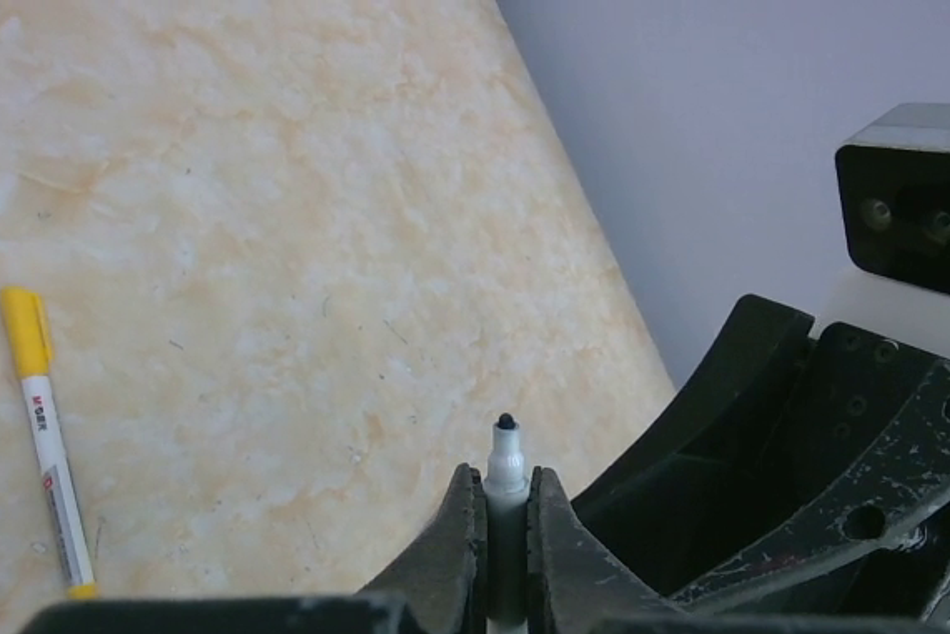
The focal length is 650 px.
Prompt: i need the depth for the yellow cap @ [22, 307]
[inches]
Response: That's 11.1 inches.

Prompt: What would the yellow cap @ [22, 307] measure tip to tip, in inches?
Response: close to 1.6 inches

